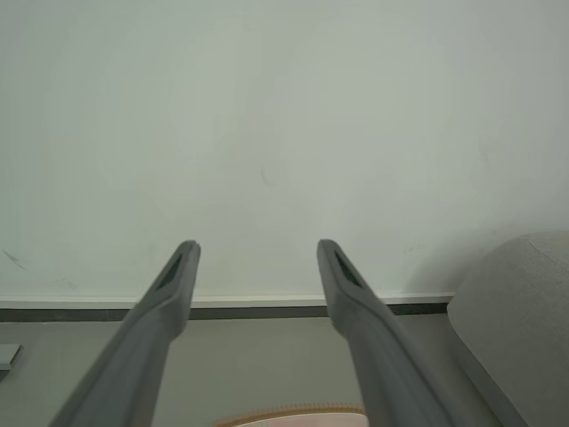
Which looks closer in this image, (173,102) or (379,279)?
(173,102)

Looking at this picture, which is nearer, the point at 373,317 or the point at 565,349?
the point at 373,317

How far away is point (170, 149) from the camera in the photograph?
43.4 cm

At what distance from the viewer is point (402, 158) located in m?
0.54

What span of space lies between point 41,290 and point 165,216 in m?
0.30

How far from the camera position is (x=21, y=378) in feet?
1.44

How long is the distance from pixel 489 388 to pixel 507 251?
0.25 metres

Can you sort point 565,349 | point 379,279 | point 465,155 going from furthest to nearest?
point 379,279 → point 465,155 → point 565,349

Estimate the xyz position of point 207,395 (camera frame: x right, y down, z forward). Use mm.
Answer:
(-135, 321, 497)

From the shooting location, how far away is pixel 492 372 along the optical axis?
1.747 feet

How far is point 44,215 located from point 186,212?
0.24 metres

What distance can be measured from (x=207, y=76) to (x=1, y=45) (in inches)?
10.58

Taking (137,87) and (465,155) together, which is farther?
(465,155)

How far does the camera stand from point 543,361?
455 millimetres

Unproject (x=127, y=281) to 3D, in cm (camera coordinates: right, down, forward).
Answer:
(-31.2, 13.8, 54.4)

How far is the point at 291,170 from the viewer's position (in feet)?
1.65

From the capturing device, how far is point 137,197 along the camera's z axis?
460 millimetres

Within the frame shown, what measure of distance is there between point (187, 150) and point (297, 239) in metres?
0.27

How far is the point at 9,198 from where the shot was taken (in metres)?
0.41

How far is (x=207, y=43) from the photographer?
374mm

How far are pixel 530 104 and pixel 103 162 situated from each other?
0.74 meters

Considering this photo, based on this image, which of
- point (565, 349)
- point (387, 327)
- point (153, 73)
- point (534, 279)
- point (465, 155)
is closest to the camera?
point (387, 327)

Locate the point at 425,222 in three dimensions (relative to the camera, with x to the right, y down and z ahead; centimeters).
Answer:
(28.9, 1.9, 63.7)
